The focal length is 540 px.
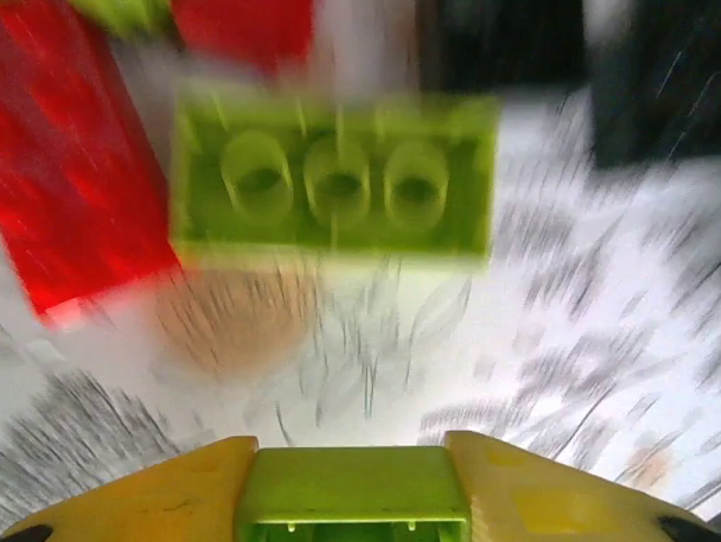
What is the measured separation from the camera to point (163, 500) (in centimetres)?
7.1

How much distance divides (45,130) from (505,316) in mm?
111

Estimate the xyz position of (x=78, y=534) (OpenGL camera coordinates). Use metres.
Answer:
(-0.033, -0.031, -0.062)

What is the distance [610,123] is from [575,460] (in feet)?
0.281

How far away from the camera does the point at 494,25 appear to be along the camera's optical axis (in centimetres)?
11.0

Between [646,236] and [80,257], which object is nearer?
[80,257]

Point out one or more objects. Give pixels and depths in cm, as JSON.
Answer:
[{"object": "green brick", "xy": [354, 486], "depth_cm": 7.8}]

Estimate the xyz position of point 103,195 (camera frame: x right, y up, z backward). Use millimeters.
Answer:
(-50, 15, -104)

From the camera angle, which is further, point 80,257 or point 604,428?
point 604,428

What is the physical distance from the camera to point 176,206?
0.345 ft

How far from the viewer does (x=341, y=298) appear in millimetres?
133

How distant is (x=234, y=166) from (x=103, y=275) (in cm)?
3.4

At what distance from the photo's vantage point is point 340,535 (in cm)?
7.6

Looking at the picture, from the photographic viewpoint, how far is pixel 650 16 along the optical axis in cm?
12.9

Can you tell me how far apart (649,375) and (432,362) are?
5.8cm

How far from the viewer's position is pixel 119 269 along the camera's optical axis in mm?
106

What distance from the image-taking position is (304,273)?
13.2 cm
